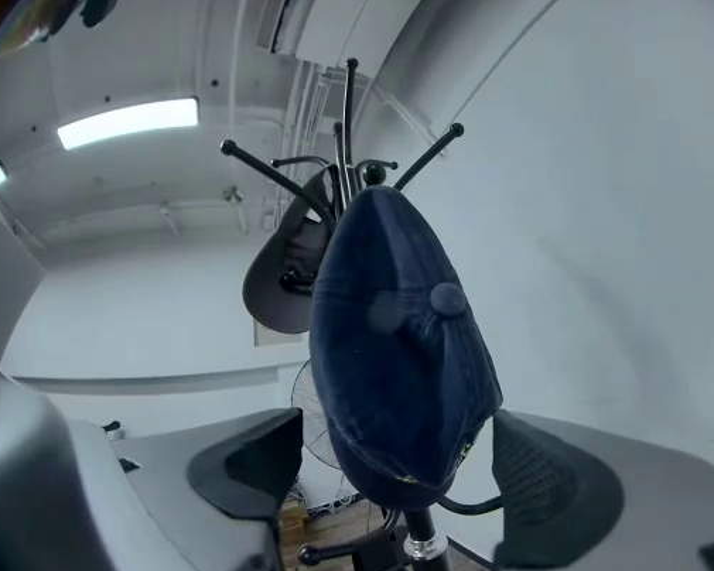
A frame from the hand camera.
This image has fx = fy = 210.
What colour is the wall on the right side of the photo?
The wall on the right side is white.
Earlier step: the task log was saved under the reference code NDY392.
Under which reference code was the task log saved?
The task log was saved under the reference code NDY392.
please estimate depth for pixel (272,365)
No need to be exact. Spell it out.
two hundred fourteen centimetres
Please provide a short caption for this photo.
Gripper approaching a cap on a coat stand
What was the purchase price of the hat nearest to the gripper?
The photo cannot show its price.
